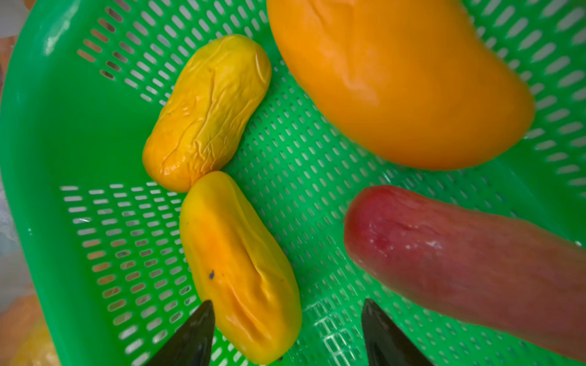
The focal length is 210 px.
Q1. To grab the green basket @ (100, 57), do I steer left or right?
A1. left

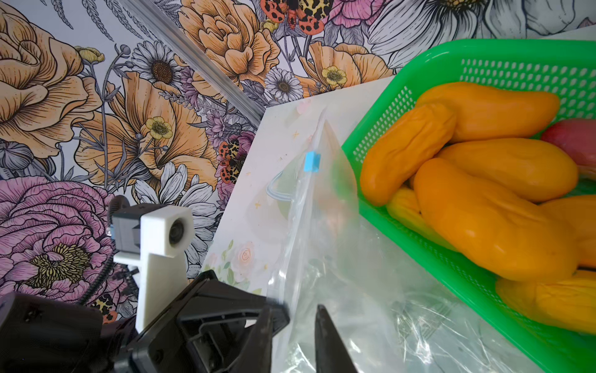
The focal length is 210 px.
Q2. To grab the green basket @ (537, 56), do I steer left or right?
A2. right

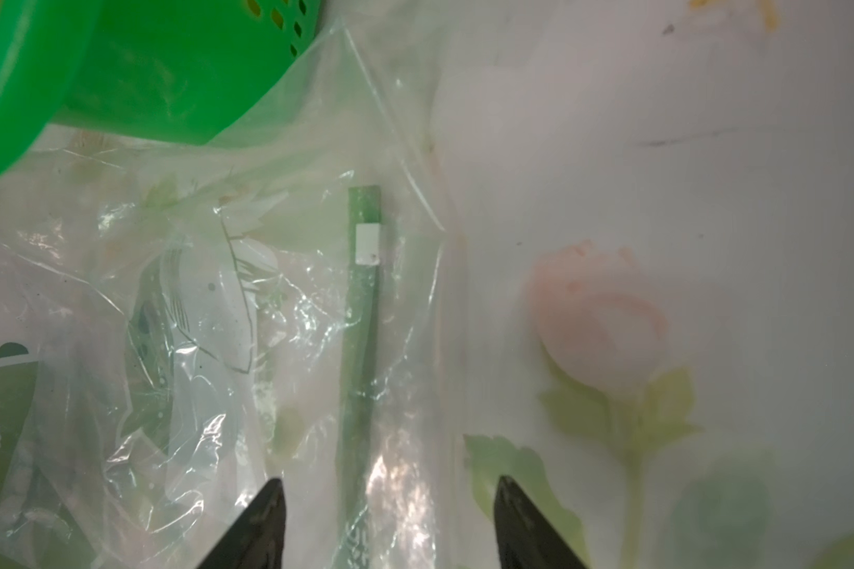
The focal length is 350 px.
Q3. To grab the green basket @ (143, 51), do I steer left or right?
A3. left

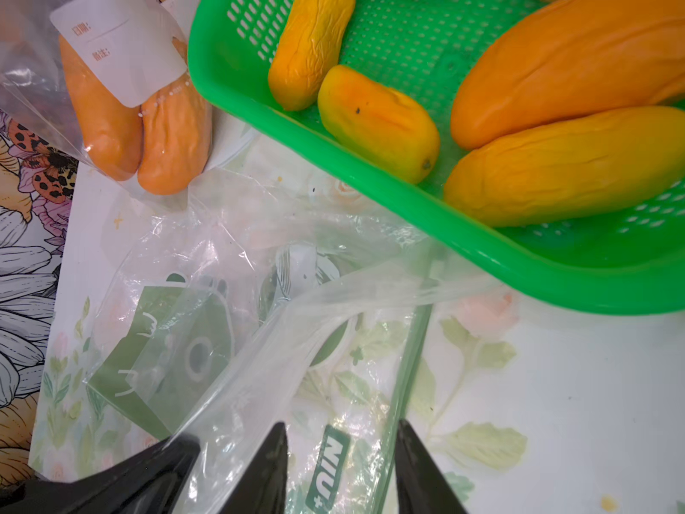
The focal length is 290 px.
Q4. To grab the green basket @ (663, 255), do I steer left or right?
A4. right

